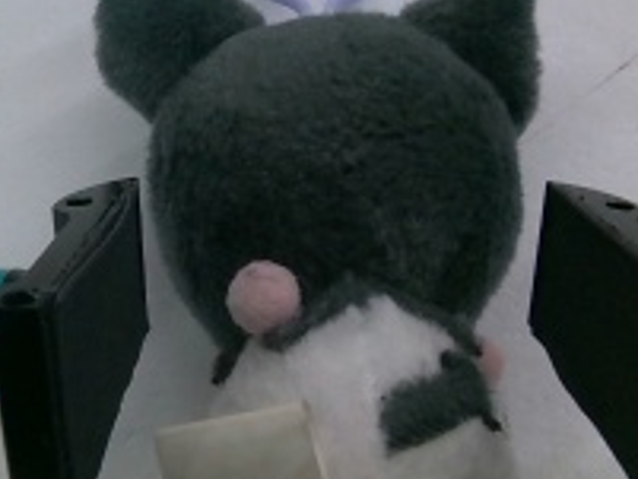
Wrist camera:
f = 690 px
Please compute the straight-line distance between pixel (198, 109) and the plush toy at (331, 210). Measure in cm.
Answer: 2.7
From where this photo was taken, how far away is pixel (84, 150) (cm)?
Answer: 15.6
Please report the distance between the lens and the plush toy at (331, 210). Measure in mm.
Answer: 96
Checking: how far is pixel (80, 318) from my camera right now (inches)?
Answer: 3.0
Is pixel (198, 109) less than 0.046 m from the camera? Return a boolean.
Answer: False
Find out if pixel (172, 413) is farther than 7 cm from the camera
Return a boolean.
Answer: True
